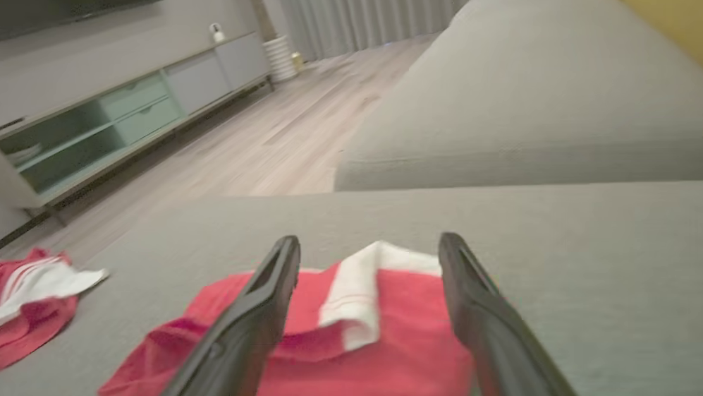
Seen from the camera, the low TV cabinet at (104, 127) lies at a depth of 1.965 m.
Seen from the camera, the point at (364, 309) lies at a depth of 0.150 m.
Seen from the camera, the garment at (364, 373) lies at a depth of 0.138 m.
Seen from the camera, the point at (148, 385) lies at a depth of 0.145 m.
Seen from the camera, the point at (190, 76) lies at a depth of 2.414 m.
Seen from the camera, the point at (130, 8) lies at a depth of 2.415 m.
